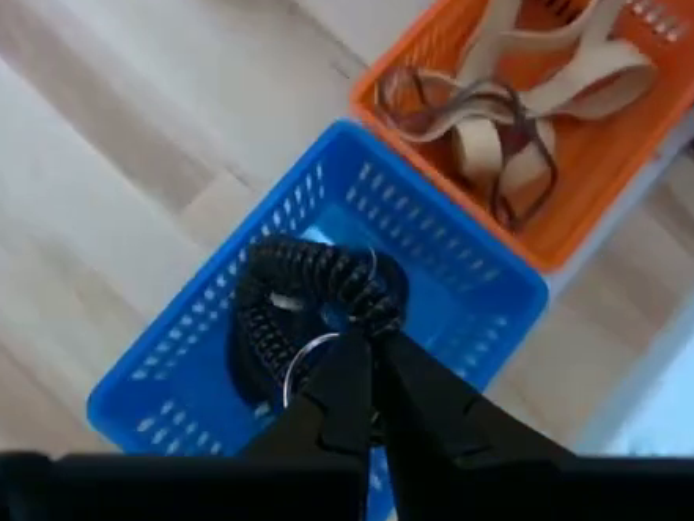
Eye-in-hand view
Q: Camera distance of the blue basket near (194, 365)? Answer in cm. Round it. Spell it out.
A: twenty-four centimetres
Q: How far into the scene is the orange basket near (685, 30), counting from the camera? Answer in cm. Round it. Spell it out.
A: twenty-five centimetres
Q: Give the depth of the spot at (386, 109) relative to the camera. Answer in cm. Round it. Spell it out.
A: twenty-two centimetres
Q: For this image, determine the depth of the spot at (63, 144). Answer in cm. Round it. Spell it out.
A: twenty-five centimetres
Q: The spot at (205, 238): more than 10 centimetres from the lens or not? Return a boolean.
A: true
